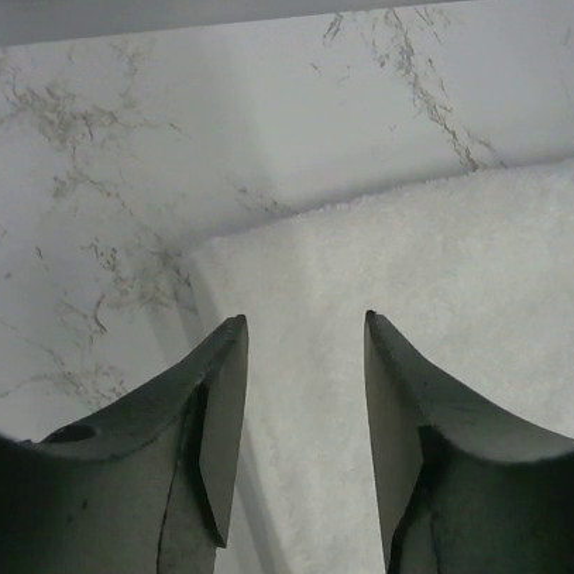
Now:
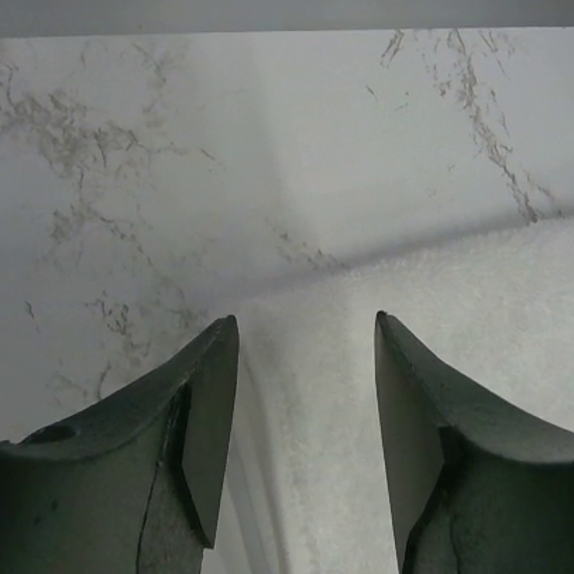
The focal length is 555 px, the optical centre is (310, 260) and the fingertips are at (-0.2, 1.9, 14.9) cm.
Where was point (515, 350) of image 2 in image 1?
[451, 279]
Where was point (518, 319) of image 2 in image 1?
[451, 252]
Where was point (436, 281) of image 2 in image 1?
[372, 220]
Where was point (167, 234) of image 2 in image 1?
[144, 192]
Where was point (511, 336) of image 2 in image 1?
[445, 267]
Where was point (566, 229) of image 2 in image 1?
[501, 176]
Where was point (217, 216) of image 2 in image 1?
[185, 176]
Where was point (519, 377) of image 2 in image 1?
[457, 303]
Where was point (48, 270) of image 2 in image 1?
[52, 222]
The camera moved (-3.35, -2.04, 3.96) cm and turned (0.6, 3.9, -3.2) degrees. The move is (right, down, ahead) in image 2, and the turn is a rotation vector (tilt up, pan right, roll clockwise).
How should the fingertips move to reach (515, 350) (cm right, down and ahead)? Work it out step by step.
Same point in image 1: (451, 279)
Lens distortion: small
With the camera's turn undone = (451, 279) rotated by (-0.6, -3.9, 3.2) degrees = (410, 291)
Parallax in x = 410 - 515 = -105 px
Pixels from centre = 410 - 310 = 100 px
Depth = (focal length * move right - pixels from centre * move ahead) / parallax = (555 * (-3.35) - 100 * 3.96) / (-105) = (-1859.25 - 396) / (-105) = -2255.25 / (-105) = 21.5 cm
Right of the camera = (x - centre x) * depth / focal length = (515 - 310) * 21.5 / 555 = 7.9 cm
Down from the camera = (y - centre y) * depth / focal length = (350 - 260) * 21.5 / 555 = 3.5 cm
Offset = (right, down, depth) - fingertips = (7.9, 3.5, 21.5) - (-0.2, 1.9, 14.9) = (8.1, 1.6, 6.6) cm
Between the fingers? no
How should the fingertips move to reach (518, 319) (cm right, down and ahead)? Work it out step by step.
Same point in image 1: (451, 252)
Lens distortion: small
With the camera's turn undone = (451, 252) rotated by (-0.6, -3.9, 3.2) degrees = (411, 265)
Parallax in x = 411 - 518 = -107 px
Pixels from centre = 411 - 310 = 101 px
Depth = (focal length * move right - pixels from centre * move ahead) / parallax = (555 * (-3.35) - 101 * 3.96) / (-107) = (-1859.25 - 399.96) / (-107) = -2259.21 / (-107) = 21.1 cm
Right of the camera = (x - centre x) * depth / focal length = (518 - 310) * 21.1 / 555 = 7.9 cm
Down from the camera = (y - centre y) * depth / focal length = (319 - 260) * 21.1 / 555 = 2.2 cm
Offset = (right, down, depth) - fingertips = (7.9, 2.2, 21.1) - (-0.2, 1.9, 14.9) = (8.1, 0.3, 6.2) cm
Between the fingers? no
